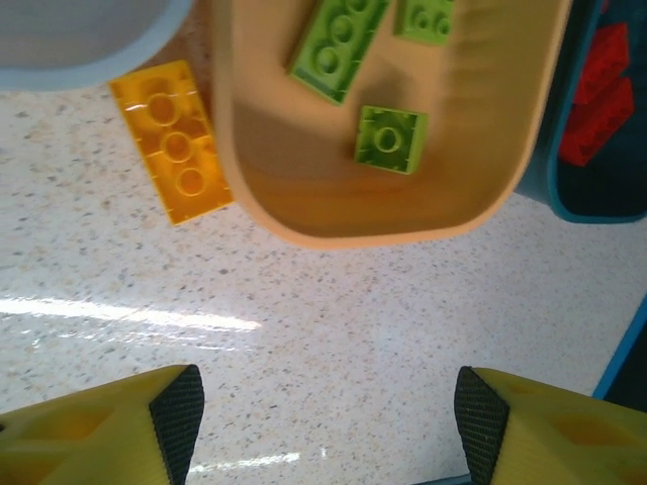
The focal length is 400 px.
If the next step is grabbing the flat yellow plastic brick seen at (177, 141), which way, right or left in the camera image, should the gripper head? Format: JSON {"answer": "left"}
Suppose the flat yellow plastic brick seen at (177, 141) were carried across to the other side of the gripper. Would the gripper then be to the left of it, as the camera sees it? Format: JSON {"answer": "yes"}
